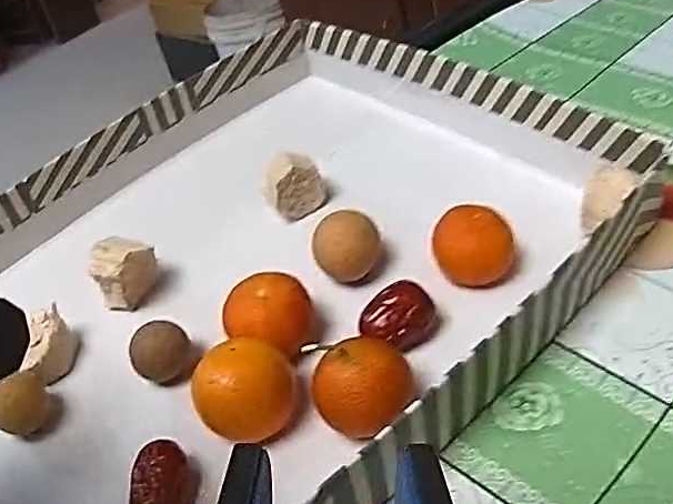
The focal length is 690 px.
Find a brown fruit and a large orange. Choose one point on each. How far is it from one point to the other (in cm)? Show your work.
Brown fruit: at (349, 249), depth ≈ 25.2 cm
Large orange: at (244, 384), depth ≈ 20.8 cm
Gap across the image ≈ 5.6 cm
Depth gap = 25.2 - 20.8 = 4.4 cm
Straight-line distance = √(gap across the image² + depth gap²) = √(5.6² + 4.4²) = 7.1 cm
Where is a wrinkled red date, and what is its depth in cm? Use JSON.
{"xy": [163, 484], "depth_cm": 20.1}
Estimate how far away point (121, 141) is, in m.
0.327
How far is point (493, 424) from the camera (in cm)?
21.1
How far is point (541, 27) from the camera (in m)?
0.414
